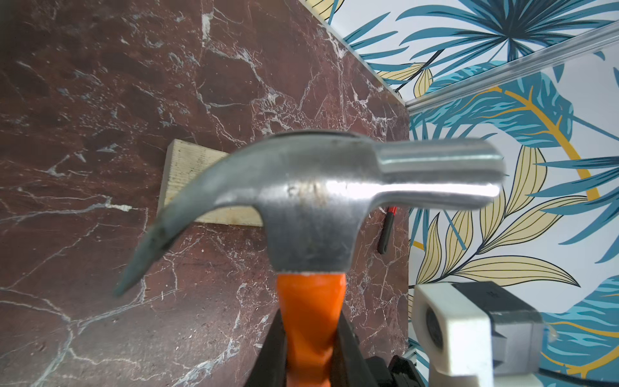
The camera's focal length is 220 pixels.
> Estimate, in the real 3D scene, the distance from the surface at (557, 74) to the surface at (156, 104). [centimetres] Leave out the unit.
84.4
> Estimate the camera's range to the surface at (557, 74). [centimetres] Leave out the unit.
52.6
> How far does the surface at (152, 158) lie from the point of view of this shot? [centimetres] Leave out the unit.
24.5
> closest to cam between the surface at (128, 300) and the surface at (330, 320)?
surface at (330, 320)
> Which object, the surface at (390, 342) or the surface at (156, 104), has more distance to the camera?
surface at (390, 342)
